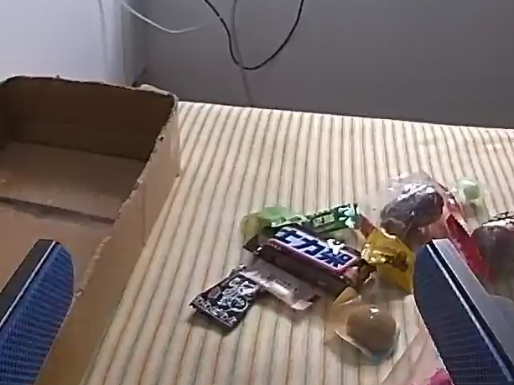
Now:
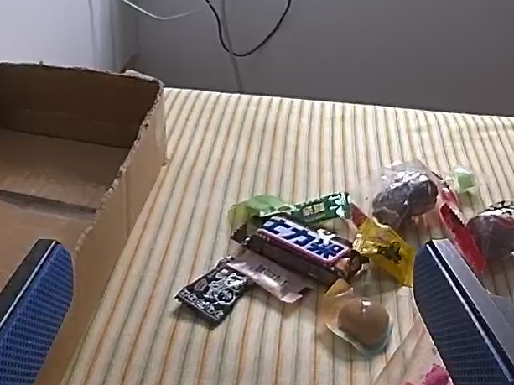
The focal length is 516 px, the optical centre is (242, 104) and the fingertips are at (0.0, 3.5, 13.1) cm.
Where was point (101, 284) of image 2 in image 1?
[116, 292]
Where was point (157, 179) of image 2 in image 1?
[170, 190]
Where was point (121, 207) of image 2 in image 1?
[137, 218]
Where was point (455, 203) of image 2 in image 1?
[460, 214]
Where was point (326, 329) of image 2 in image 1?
[335, 335]
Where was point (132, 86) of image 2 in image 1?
[148, 100]
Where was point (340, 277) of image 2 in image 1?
[348, 285]
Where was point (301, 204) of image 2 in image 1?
[311, 215]
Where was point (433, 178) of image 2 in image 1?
[439, 189]
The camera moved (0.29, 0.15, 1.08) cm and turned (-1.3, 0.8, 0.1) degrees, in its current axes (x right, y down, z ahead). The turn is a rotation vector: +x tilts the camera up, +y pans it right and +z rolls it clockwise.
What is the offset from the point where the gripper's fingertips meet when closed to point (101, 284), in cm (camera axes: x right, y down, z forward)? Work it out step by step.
In image 1: (116, 292)
Lens distortion: too large to triangulate
Depth by eye: about 26.2 cm
Right of the camera: about -7.7 cm
Down from the camera: about 9.8 cm
From the fingertips = (right, down, depth) - fingertips = (-7.7, 9.8, 26.2) - (0.0, 3.5, 13.1) = (-7.7, 6.3, 13.1) cm
Between the fingers? no
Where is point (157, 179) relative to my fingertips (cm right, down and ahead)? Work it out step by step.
In image 1: (170, 190)
Lens distortion: small
Without the rotation = (170, 190) rotated by (1.3, -0.8, -0.1) degrees = (163, 178)
Shift in x = 163 - 157 = 6 px, too small to triangulate
Depth by eye: about 36.6 cm
Right of the camera: about -6.2 cm
Down from the camera: about 5.3 cm
From the fingertips = (right, down, depth) - fingertips = (-6.2, 5.3, 36.6) - (0.0, 3.5, 13.1) = (-6.2, 1.8, 23.5) cm
Between the fingers? no
